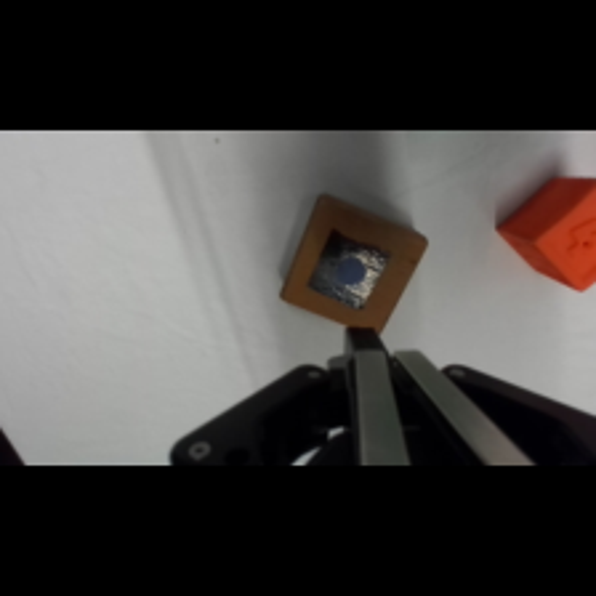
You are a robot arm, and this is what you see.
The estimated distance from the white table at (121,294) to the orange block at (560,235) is 36.7 cm.
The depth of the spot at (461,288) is 28.9 cm.
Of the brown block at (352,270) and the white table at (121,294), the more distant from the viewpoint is the white table.
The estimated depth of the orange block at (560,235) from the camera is 22.3 cm.
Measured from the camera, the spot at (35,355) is 34.3 cm away.
